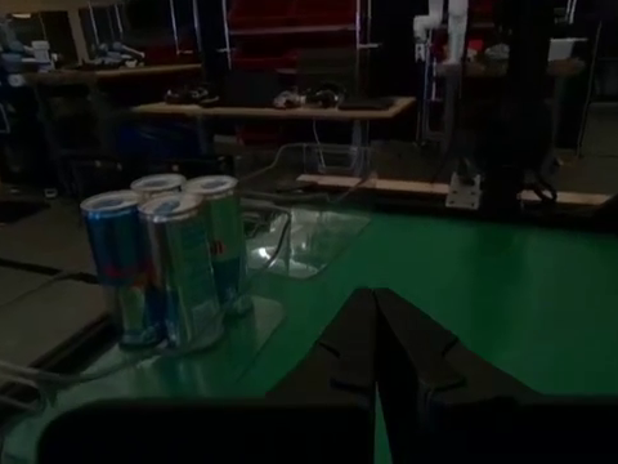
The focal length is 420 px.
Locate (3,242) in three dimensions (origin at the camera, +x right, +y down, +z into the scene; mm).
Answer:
(-1914, 69, 2688)

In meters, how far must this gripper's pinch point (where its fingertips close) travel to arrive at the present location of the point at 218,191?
0.296

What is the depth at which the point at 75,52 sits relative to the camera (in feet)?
12.486

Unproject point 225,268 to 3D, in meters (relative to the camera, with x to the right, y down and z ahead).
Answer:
(-0.079, 0.035, 0.403)

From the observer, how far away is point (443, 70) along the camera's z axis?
2.466 m

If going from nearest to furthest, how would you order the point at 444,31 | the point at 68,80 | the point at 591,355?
the point at 591,355, the point at 444,31, the point at 68,80

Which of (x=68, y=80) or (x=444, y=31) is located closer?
(x=444, y=31)

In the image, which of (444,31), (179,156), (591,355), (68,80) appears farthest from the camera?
(68,80)

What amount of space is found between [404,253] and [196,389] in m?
0.313

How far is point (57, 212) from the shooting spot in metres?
3.154

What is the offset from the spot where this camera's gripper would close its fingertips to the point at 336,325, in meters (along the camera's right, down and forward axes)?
(-0.010, -0.002, -0.028)

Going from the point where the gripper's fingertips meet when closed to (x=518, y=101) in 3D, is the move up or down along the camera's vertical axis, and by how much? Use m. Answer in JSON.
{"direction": "up", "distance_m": 0.197}

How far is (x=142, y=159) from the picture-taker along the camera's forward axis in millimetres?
2698

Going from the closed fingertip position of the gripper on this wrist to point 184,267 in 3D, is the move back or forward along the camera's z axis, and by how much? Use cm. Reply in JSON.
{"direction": "forward", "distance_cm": 24.4}

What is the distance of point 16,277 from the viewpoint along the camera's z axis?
224.5 cm

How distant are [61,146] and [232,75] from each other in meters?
1.562

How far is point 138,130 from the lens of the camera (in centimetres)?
311.1

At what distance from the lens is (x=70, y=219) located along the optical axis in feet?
9.780

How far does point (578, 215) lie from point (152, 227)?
1.867 feet

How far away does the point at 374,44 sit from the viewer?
3.189 meters

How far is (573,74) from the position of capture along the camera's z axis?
2.024m

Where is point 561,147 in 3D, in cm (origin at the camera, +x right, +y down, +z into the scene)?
(229.0, -76.4, 364.5)

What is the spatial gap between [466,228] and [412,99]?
7.131ft

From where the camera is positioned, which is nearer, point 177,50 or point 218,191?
point 218,191

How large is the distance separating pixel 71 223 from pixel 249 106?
1.487 m

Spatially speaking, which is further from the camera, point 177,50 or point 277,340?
point 177,50

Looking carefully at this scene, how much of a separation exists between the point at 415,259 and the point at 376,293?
0.444m
